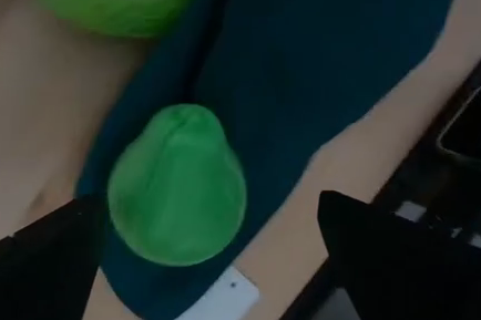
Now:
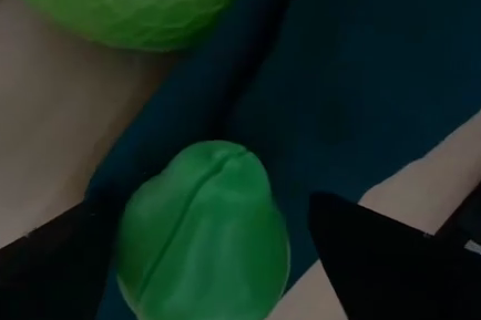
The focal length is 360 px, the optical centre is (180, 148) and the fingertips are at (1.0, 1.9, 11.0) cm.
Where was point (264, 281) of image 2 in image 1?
[224, 211]
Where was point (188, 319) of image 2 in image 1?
[170, 243]
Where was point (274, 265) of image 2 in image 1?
[232, 196]
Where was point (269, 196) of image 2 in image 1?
[225, 142]
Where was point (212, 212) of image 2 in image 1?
[181, 152]
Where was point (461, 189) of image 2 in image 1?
[401, 149]
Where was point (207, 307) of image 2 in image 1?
[183, 232]
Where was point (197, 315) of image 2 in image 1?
[176, 239]
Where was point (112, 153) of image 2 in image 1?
[104, 124]
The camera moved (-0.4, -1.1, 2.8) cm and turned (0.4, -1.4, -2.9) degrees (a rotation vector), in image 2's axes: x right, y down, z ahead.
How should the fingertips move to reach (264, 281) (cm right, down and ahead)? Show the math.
Match in image 1: (224, 211)
Lens distortion: small
Corrected for the turn = (224, 211) rotated by (-0.4, 1.4, 2.9) degrees = (230, 216)
Shift in y = 216 - 281 = -65 px
Pixels from centre = 216 - 148 = 68 px
Depth = (focal length * move down - pixels from centre * move ahead) / shift = (360 * (-1.1) - 68 * 2.8) / (-65) = (-396 - 190.4) / (-65) = -586.4 / (-65) = 9.0 cm
Right of the camera = (x - centre x) * depth / focal length = (264 - 180) * 9.0 / 360 = 2.1 cm
Down from the camera = (y - centre y) * depth / focal length = (281 - 148) * 9.0 / 360 = 3.3 cm
From the fingertips = (right, down, depth) - fingertips = (2.1, 3.3, 9.0) - (1.0, 1.9, 11.0) = (1.1, 1.4, -2.0) cm
Would closing now pinch that exact spot? yes
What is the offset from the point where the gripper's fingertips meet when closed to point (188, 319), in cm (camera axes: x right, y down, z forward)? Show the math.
Match in image 1: (170, 243)
Lens distortion: small
Corrected for the turn = (170, 243) rotated by (-0.4, 1.4, 2.9) degrees = (174, 245)
Shift in y = 245 - 319 = -74 px
Pixels from centre = 245 - 148 = 97 px
Depth = (focal length * move down - pixels from centre * move ahead) / shift = (360 * (-1.1) - 97 * 2.8) / (-74) = (-396 - 271.6) / (-74) = -667.6 / (-74) = 9.0 cm
Right of the camera = (x - centre x) * depth / focal length = (188 - 180) * 9.0 / 360 = 0.2 cm
Down from the camera = (y - centre y) * depth / focal length = (319 - 148) * 9.0 / 360 = 4.3 cm
From the fingertips = (right, down, depth) - fingertips = (0.2, 4.3, 9.0) - (1.0, 1.9, 11.0) = (-0.8, 2.4, -2.0) cm
Would closing now pinch that exact spot? maybe
